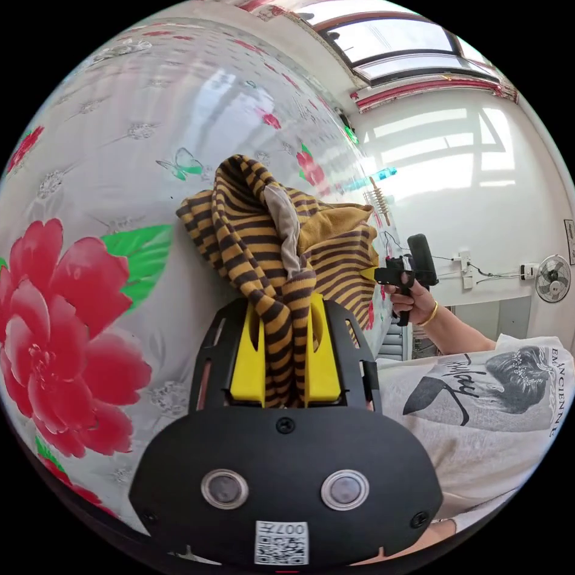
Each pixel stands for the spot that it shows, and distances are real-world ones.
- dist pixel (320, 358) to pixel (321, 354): 3 millimeters
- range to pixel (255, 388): 61 millimeters
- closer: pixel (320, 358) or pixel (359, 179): pixel (320, 358)
